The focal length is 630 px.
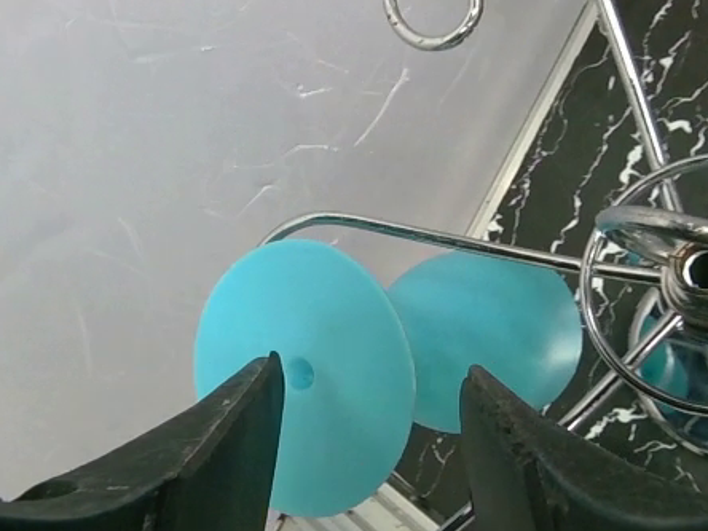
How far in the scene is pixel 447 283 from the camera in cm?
23.7

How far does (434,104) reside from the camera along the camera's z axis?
44.0 cm

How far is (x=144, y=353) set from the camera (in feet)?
1.175

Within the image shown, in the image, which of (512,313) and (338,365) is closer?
(338,365)

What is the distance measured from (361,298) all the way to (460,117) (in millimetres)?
342

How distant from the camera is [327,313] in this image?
0.163m

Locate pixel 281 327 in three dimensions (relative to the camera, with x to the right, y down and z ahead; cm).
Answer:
(-2.0, 1.7, 17.2)

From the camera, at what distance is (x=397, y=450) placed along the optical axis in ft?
0.521

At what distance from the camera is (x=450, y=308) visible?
22.6cm

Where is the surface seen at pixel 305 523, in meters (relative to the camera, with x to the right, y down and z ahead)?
(-0.044, 0.234, 0.558)

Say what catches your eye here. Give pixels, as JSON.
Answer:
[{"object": "spoked ring hub", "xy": [707, 270]}]

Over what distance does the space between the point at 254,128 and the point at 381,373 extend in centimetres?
21.6

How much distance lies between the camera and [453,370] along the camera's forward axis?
215mm

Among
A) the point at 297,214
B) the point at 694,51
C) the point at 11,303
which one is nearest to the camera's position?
the point at 11,303

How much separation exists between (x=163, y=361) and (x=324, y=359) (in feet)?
0.773

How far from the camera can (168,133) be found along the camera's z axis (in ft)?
0.997

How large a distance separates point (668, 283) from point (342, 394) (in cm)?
8.2

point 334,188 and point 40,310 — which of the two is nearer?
point 40,310
